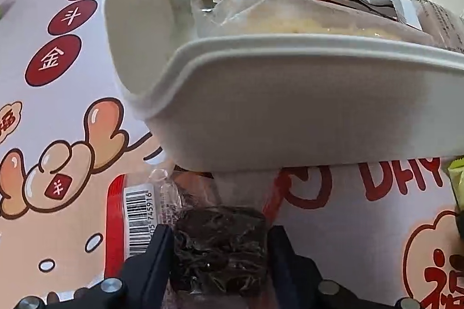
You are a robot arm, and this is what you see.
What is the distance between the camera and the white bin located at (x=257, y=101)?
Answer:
85 millimetres.
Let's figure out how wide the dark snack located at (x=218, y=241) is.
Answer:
37 millimetres.
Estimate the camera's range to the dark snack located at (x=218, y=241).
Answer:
110 millimetres.
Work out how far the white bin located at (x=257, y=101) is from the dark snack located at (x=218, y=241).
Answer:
57 millimetres.
